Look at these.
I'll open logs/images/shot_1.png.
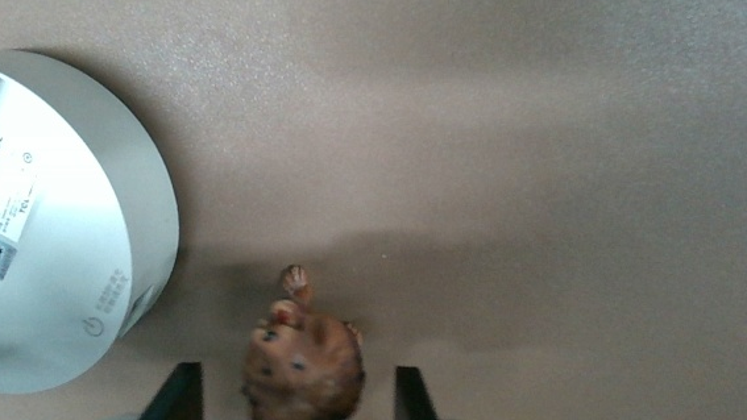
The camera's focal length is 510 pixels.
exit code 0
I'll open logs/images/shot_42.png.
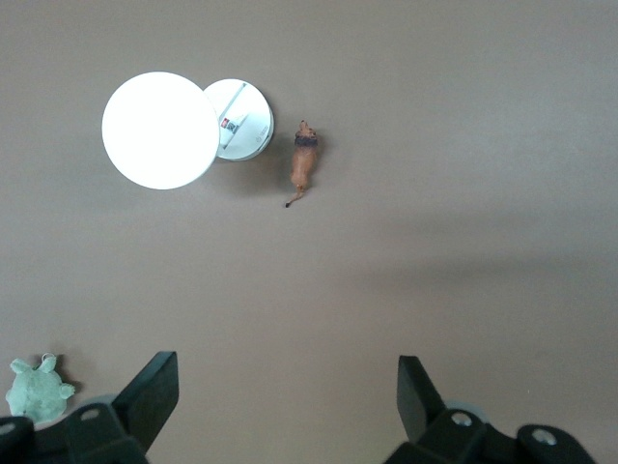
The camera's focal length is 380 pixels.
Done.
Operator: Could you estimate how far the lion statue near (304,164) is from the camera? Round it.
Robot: Approximately 54 cm
